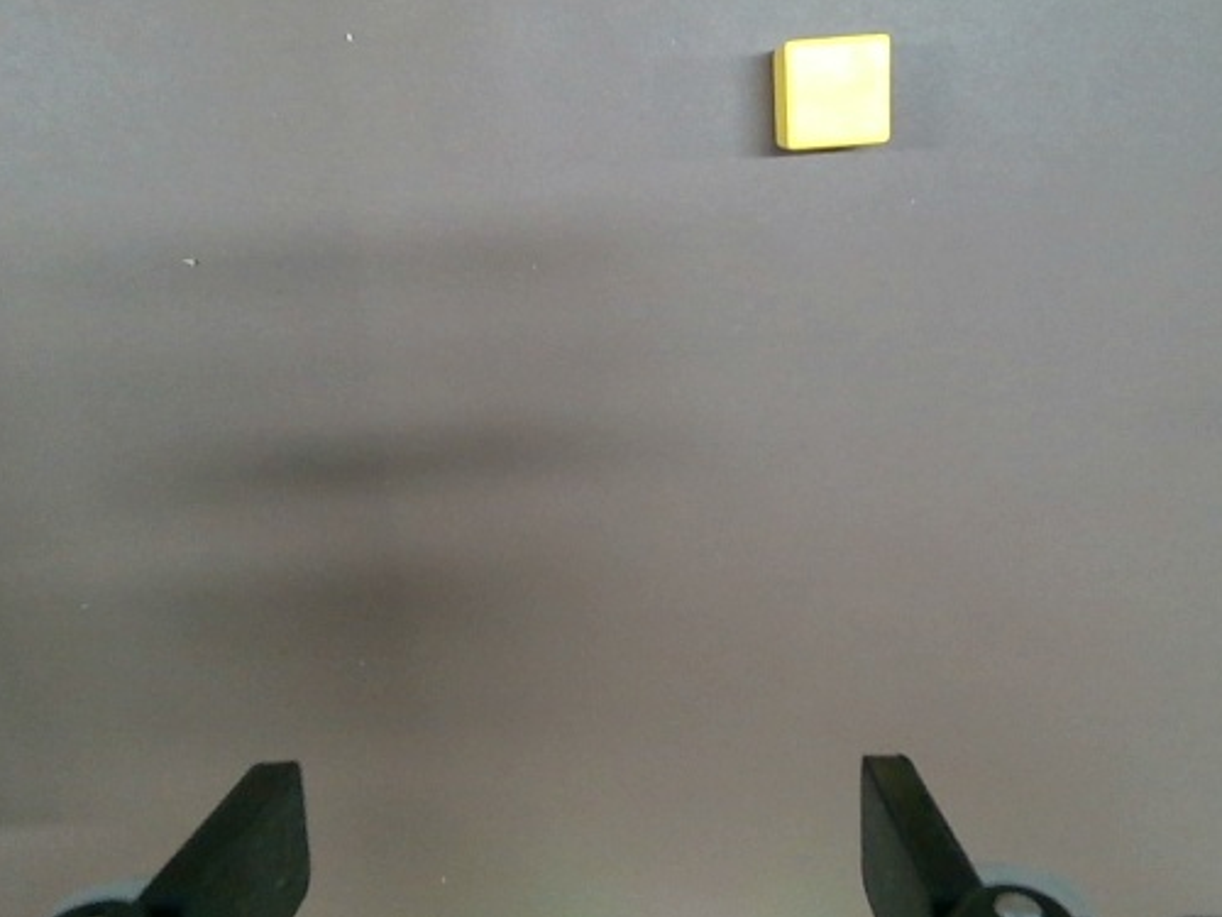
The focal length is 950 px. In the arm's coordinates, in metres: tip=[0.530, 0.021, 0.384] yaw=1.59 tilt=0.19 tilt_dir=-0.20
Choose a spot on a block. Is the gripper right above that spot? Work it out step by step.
Block: pixel (832, 81)
Where the gripper would land: (647, 332)
Gap right in the image ≈ 0.093 m
Gap up in the image ≈ 0.131 m
Image right, in the arm's axes = (cos(yaw), sin(yaw)) = (cos(1.59), sin(1.59)) = (-0.019, 1.000)
Image up, in the arm's axes = (-sin(yaw), cos(yaw)) = (-1.000, -0.019)
Move = gap right × image right + gap up × image up = 0.093 × (-0.019, 1.000) + 0.131 × (-1.000, -0.019) = (-0.133, 0.091) m
New position = tip + move = (0.530, 0.021) + (-0.133, 0.091) = (0.397, 0.112) m
Distance to move = √((-0.133)² + 0.091²) = 0.161 m
Lined up (within 0.02 m)? 0.161 ≥ 0.02, so no
